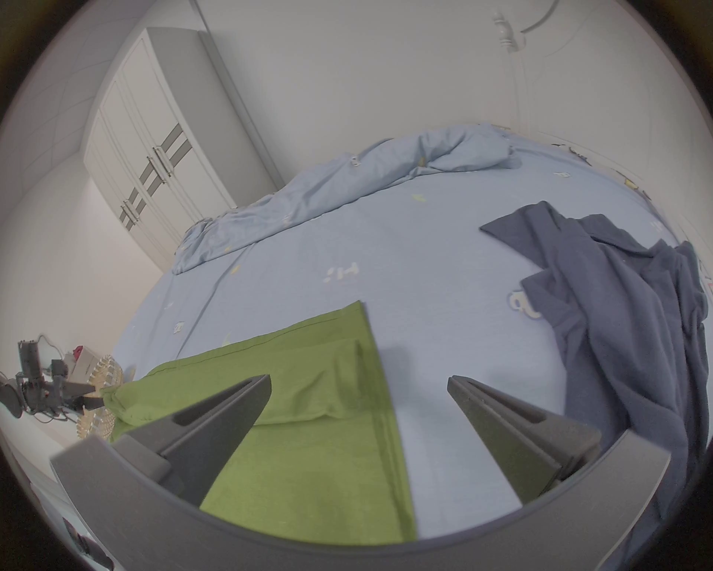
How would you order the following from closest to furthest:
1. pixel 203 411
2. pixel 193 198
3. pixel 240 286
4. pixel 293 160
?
1. pixel 203 411
2. pixel 240 286
3. pixel 193 198
4. pixel 293 160

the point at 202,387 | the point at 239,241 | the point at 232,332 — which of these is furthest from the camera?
the point at 239,241

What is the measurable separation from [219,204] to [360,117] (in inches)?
41.84

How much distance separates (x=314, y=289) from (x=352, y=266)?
62 millimetres

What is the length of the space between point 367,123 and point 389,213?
3.779 ft

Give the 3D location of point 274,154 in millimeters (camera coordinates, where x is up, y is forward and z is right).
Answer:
(989, 1208, -615)

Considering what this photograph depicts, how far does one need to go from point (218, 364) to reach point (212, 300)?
0.637 feet

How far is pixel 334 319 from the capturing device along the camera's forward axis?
20.6 centimetres

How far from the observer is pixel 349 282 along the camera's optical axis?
245 millimetres

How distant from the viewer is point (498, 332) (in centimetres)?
13.9

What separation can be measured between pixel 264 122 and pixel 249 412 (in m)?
1.663

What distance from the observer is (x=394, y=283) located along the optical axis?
22.0cm

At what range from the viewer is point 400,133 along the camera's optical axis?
1041 millimetres

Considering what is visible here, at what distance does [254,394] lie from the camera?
7.4 cm

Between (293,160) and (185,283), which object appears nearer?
(185,283)

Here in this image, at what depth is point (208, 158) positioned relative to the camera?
2.603ft

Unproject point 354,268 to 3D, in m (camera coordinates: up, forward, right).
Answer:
(0.023, 0.262, -0.002)

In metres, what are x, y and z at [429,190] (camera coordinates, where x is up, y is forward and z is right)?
(0.200, 0.364, 0.154)

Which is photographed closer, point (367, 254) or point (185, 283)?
point (367, 254)

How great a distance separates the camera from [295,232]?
42.8cm

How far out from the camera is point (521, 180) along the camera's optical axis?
0.953 feet

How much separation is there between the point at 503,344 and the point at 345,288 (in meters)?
0.179

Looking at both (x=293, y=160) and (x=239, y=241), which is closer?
(x=239, y=241)
